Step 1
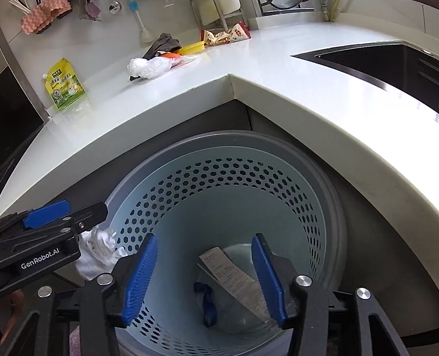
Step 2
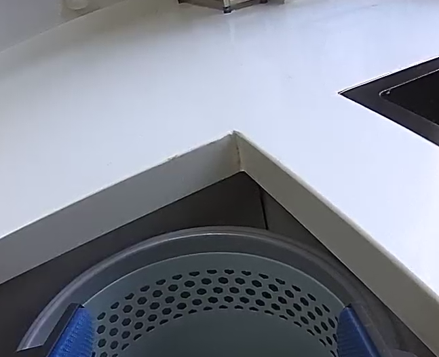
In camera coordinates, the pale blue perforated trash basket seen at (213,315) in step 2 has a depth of 0.37 m.
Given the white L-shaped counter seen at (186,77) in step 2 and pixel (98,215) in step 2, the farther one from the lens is the white L-shaped counter seen at (186,77) in step 2.
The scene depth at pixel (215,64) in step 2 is 0.44 m.
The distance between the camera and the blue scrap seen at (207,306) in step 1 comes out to 0.33 m.
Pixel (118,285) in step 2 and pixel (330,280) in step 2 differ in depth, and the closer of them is pixel (330,280) in step 2.
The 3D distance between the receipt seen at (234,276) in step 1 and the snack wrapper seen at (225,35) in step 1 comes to 0.51 m.
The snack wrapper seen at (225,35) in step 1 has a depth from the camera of 0.41 m.
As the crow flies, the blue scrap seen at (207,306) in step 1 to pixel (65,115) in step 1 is 0.60 m.
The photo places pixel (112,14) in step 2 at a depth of 0.77 m.
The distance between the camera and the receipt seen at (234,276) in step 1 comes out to 0.35 m.
